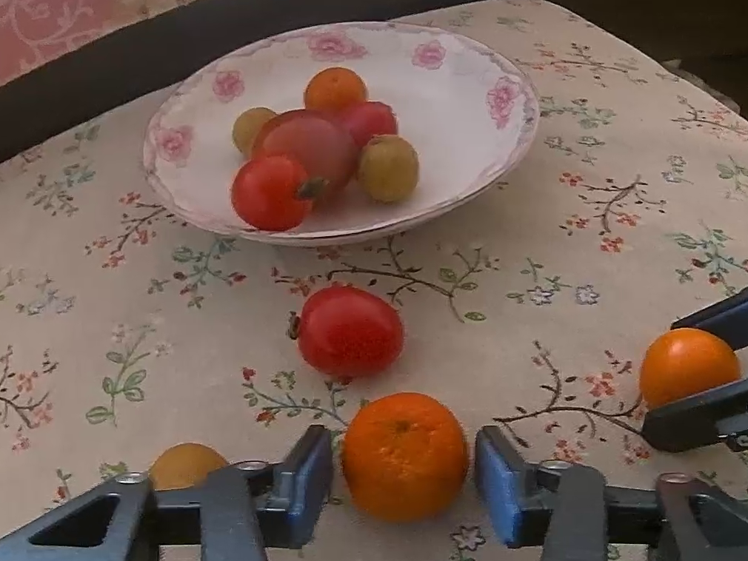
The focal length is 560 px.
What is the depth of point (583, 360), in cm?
19.1
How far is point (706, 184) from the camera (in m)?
0.247
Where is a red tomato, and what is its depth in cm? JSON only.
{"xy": [349, 333], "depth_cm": 17.4}
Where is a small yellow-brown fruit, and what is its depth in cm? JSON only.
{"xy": [390, 169], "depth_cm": 21.7}
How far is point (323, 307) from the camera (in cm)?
17.7
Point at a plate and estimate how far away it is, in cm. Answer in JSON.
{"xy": [464, 106], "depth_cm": 26.9}
